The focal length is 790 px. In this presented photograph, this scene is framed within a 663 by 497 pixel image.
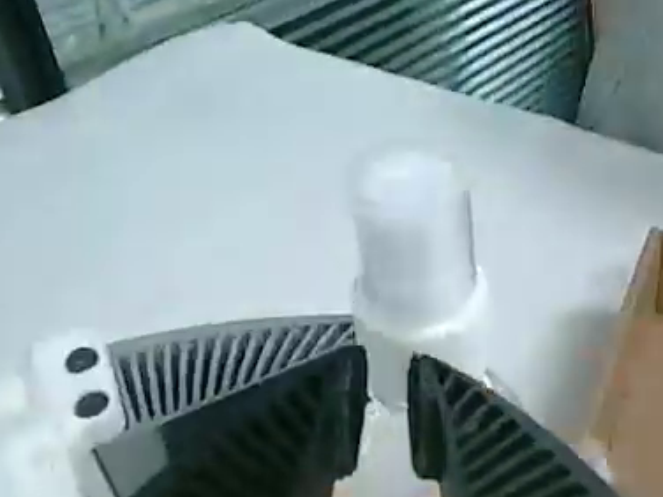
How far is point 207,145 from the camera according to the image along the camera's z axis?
1.937 ft

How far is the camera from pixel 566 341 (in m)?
0.385

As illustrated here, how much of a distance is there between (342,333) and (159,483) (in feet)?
0.273

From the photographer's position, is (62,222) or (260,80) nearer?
(62,222)

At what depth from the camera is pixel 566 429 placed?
342mm

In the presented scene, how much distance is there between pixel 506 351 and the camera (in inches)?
15.18

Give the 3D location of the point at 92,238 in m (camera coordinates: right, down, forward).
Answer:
(-0.146, -0.006, 0.511)

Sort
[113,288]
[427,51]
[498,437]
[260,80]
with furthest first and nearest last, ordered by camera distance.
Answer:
1. [427,51]
2. [260,80]
3. [113,288]
4. [498,437]

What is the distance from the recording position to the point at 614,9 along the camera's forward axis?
0.509 m

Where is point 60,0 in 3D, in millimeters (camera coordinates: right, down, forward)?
(-221, -204, 688)

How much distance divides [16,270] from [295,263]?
6.62 inches

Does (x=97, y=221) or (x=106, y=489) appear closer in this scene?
(x=106, y=489)

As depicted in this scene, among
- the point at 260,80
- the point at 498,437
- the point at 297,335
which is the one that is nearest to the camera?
the point at 498,437

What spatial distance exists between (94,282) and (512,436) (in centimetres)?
40.0

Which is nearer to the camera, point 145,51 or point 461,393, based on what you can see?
point 461,393

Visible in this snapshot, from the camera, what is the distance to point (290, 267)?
1.506 ft

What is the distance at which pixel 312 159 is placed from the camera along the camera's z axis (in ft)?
1.821

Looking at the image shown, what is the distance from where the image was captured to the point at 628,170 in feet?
1.639

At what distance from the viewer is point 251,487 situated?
97 mm

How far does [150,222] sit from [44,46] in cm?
25.1

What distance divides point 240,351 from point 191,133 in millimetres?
461

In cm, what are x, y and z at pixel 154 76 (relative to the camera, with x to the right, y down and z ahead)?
(-14.9, -14.7, 70.1)

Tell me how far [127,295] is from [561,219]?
0.834 ft
